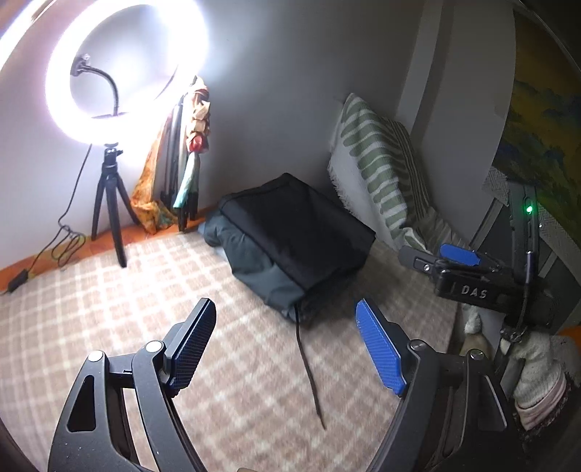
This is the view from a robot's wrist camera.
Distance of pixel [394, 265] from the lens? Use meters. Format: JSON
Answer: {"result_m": 0.525}
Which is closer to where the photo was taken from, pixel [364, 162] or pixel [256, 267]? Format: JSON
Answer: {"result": "pixel [256, 267]"}
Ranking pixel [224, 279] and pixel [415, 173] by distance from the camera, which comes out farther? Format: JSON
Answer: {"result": "pixel [415, 173]"}
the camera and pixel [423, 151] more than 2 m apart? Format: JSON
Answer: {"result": false}
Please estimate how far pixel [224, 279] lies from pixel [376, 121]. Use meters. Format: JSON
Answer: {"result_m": 0.657}
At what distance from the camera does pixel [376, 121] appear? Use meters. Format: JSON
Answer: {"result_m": 0.607}
